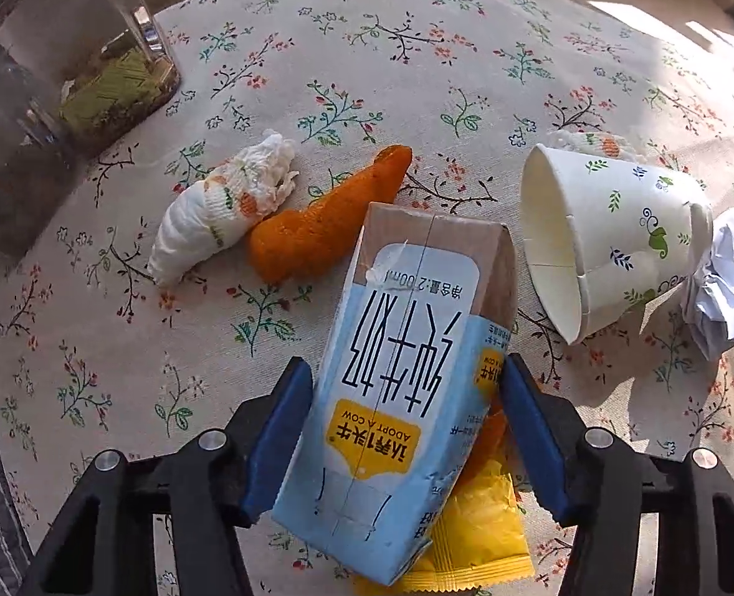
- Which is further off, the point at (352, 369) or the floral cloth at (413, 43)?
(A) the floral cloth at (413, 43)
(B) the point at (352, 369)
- (A) the floral cloth at (413, 43)
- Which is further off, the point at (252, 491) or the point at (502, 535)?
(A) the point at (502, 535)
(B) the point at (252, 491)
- (A) the point at (502, 535)
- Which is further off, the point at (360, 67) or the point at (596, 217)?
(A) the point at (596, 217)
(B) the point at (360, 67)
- (B) the point at (360, 67)
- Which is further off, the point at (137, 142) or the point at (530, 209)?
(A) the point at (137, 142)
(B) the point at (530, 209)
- (A) the point at (137, 142)
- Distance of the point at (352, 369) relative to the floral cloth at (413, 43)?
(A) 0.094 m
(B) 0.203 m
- (B) 0.203 m
